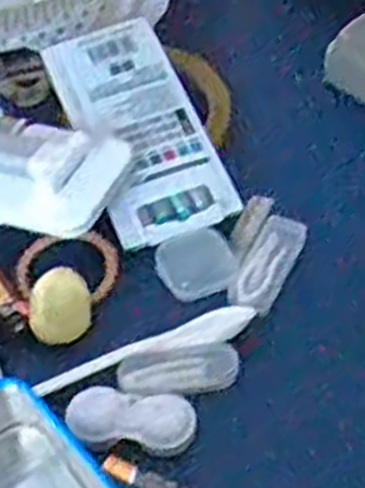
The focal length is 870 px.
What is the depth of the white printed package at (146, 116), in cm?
47.5
